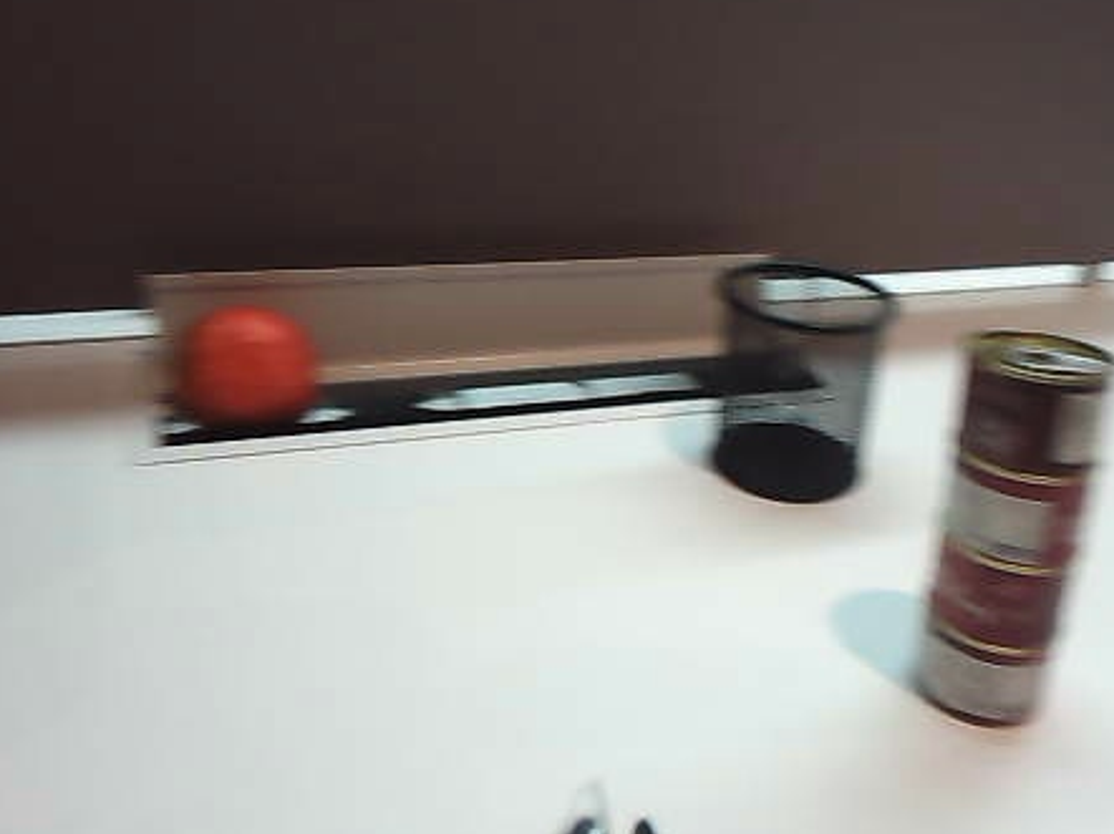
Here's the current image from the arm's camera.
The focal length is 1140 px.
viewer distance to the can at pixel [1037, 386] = 0.38 metres
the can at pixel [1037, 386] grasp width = 0.04 metres
